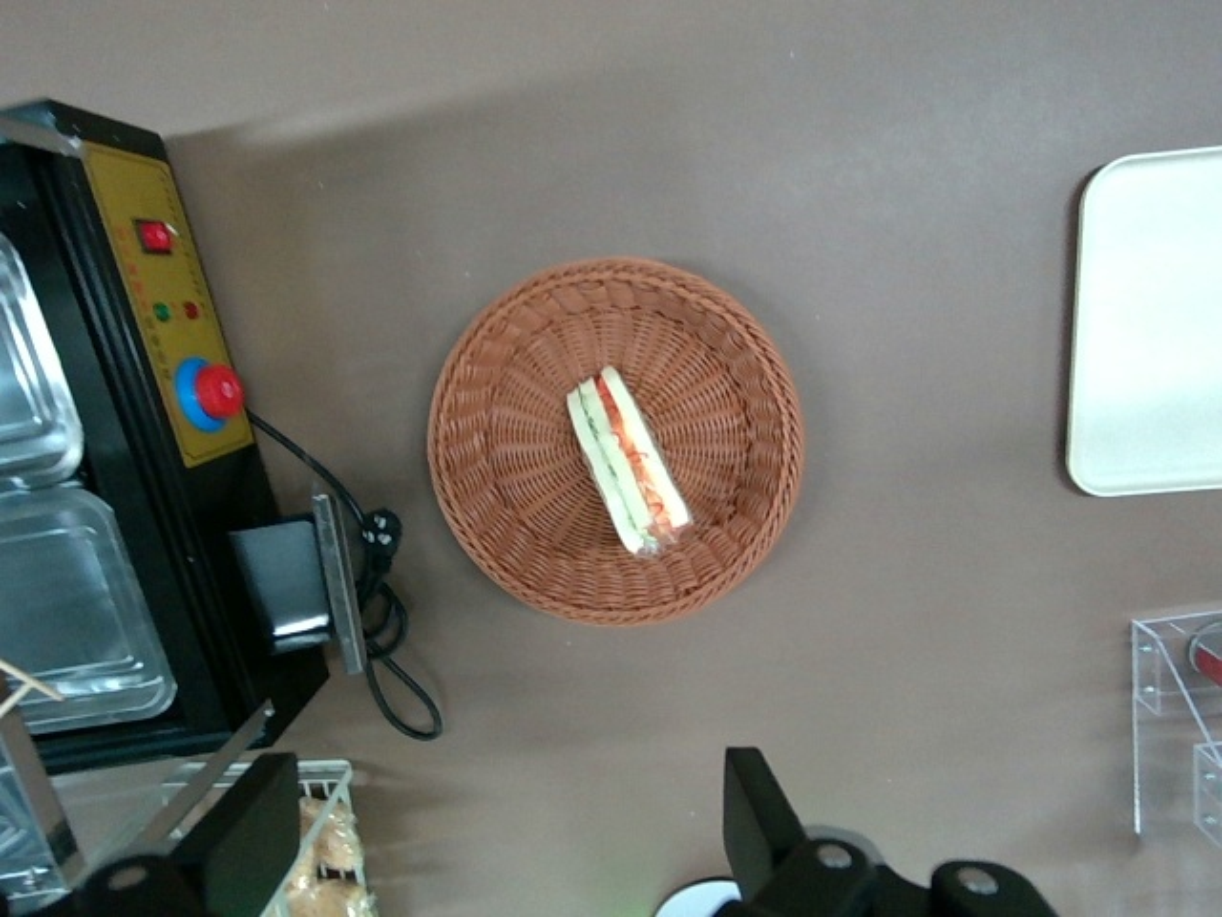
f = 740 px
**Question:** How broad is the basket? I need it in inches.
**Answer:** 11.5 in

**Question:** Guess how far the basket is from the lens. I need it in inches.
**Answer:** 25.0 in

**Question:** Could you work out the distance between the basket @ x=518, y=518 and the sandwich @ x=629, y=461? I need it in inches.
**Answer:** 5.5 in

